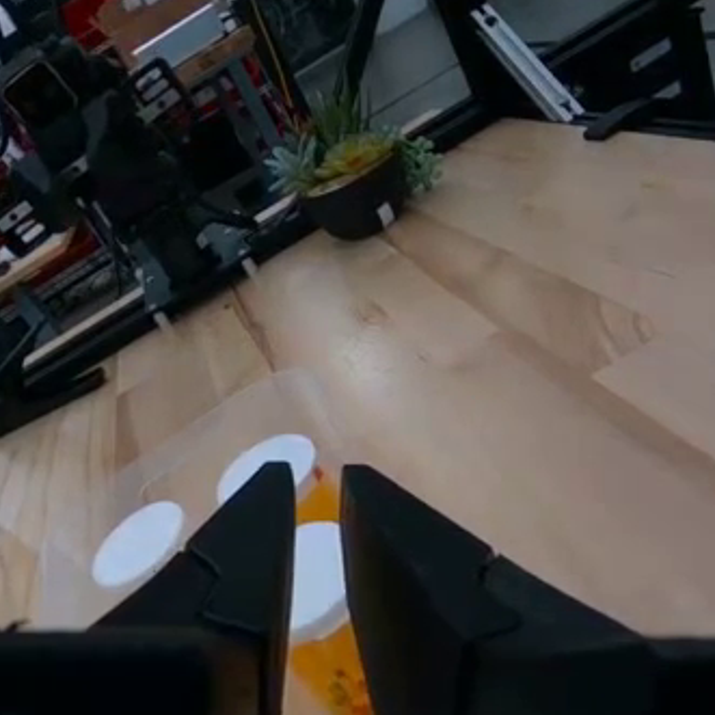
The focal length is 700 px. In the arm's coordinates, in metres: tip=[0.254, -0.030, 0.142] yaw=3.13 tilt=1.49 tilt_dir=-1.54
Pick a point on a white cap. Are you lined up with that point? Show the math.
White cap: pixel (141, 543)
Where the gripper would land if it went straight down: below the picture
Error right in the picture: about -0.113 m
Error up in the picture: about 0.143 m
Picture right, in the arm's axes = (cos(yaw), sin(yaw)) = (cos(3.13), sin(3.13)) = (-1.000, 0.012)
Picture up, in the arm's axes = (-sin(yaw), cos(yaw)) = (-0.012, -1.000)
Move = error right * picture right + error up * picture up = -0.113 * (-1.000, 0.012) + 0.143 * (-0.012, -1.000) = (0.111, -0.144) m
Target = tip + move = (0.254, -0.030) + (0.111, -0.144) = (0.365, -0.174) m
Distance to move = sqrt(0.111^2 + (-0.144)^2) = 0.182 m
Lined up (within 0.02 m)? 0.182 >= 0.02, so no
